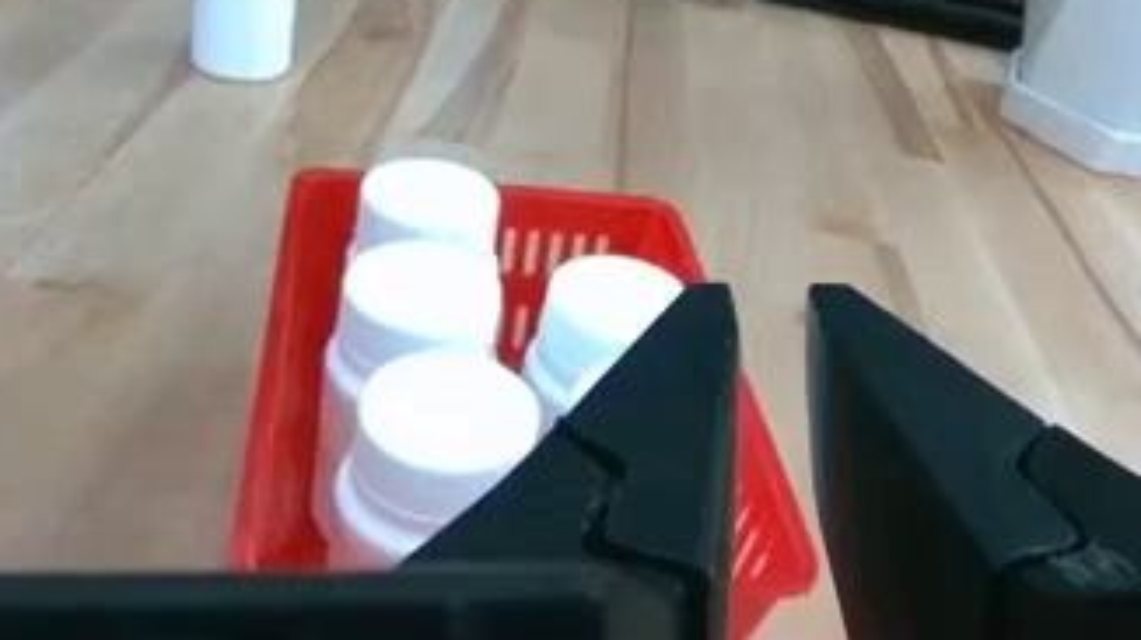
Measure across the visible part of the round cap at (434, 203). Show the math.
Actual size ≈ 3.5 cm
Endpoints: (363, 201), (499, 205)
Size in pixels = √((499 - 363)² + (205 - 201)²) = 136 px
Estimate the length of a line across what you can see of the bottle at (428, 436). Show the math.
Actual size ≈ 4.6 cm
Endpoints: (333, 531), (499, 366)
Size in pixels = √((499 - 333)² + (531 - 366)²) = 234 px
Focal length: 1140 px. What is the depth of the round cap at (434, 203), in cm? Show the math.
Depth = focal length · actual size / size in pixels = 1140 · 3.5 / 136 = 29.3 cm
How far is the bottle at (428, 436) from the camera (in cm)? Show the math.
Depth = focal length · actual size / size in pixels = 1140 · 4.6 / 234 = 22.4 cm
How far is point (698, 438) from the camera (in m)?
0.073
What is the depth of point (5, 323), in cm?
32.9
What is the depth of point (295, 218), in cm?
30.5
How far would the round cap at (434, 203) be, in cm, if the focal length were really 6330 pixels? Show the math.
Depth = focal length · actual size / size in pixels = 6330 · 3.5 / 136 = 162.9 cm
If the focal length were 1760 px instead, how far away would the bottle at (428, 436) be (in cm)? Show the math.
Depth = focal length · actual size / size in pixels = 1760 · 4.6 / 234 = 34.6 cm
